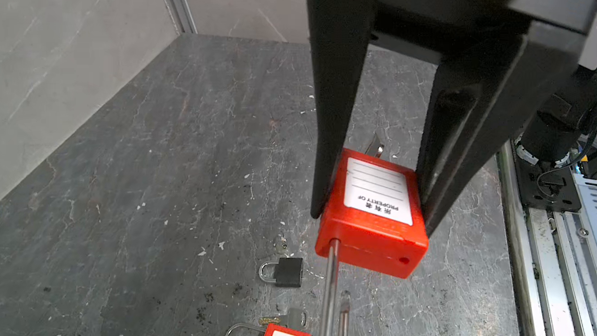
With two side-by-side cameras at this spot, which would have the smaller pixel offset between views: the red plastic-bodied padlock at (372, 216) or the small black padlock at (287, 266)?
the small black padlock
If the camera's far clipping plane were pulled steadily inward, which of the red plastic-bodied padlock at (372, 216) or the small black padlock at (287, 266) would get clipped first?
the small black padlock
